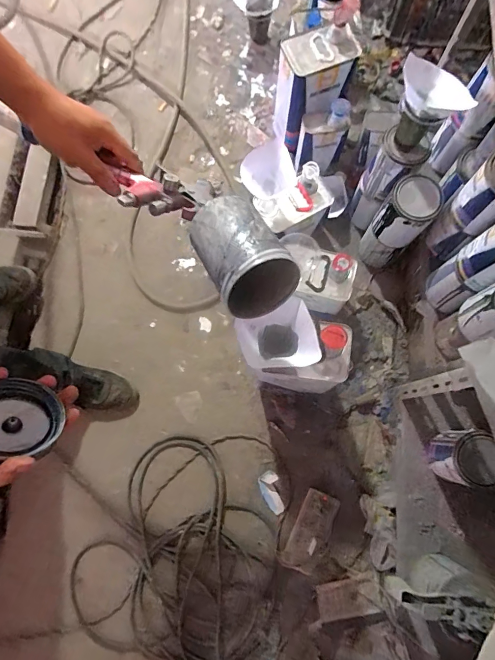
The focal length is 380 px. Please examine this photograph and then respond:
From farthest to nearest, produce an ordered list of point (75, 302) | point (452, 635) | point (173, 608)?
point (75, 302)
point (173, 608)
point (452, 635)

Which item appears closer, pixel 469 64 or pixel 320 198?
pixel 320 198

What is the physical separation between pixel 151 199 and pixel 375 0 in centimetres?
132.2

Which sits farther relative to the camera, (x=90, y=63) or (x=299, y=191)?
(x=90, y=63)

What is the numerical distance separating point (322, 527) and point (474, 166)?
856 mm

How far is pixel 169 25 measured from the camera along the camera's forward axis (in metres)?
1.262

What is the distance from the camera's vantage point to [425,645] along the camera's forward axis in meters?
0.728

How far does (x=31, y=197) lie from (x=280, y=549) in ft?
3.695

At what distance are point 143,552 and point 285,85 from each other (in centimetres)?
117.1

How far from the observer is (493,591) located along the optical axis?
2.047 ft

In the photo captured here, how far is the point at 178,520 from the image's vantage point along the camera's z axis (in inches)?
34.92

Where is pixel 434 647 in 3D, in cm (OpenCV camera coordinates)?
(38.2, 64.9, 71.9)

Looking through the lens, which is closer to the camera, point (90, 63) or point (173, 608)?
point (173, 608)

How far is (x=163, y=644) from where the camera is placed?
0.834 meters

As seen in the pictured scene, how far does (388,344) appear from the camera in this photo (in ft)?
3.256

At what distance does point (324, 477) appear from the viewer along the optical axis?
0.908 m

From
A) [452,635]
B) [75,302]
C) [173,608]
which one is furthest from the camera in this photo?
[75,302]

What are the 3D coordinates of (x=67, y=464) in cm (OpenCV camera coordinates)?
(-45.5, 34.2, 94.6)

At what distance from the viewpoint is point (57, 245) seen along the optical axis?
110.4 centimetres

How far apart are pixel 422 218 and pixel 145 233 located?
0.728 metres

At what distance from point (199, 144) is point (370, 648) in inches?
55.08

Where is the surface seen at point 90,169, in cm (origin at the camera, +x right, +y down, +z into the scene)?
(-18.0, -18.3, 45.3)

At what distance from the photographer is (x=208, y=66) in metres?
1.214
